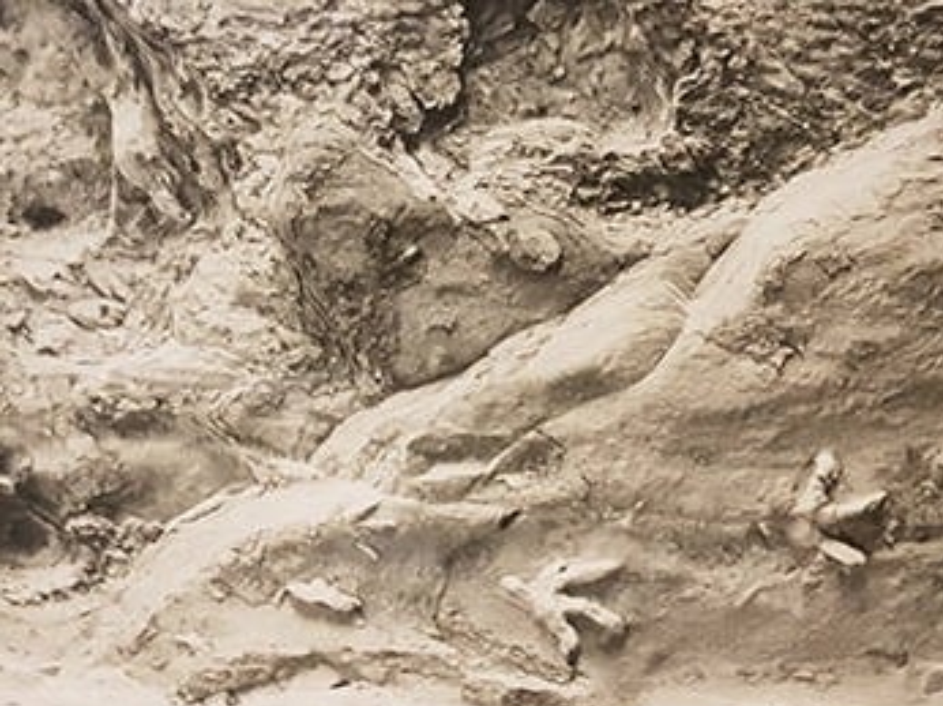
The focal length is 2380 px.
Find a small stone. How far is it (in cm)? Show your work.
Position in the image: (322, 601)
Opposite edges: (282, 592), (361, 609)
Size in the image = √((361 − 282)² + (609 − 592)²) = 81 px
True size ≈ 14.0 cm
Distance = focal length × true size ÷ size in the image = 2380 × 14.0 ÷ 81 = 411.4 cm
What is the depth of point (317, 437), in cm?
428.2
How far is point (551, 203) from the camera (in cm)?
418.4
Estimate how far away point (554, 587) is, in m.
4.04
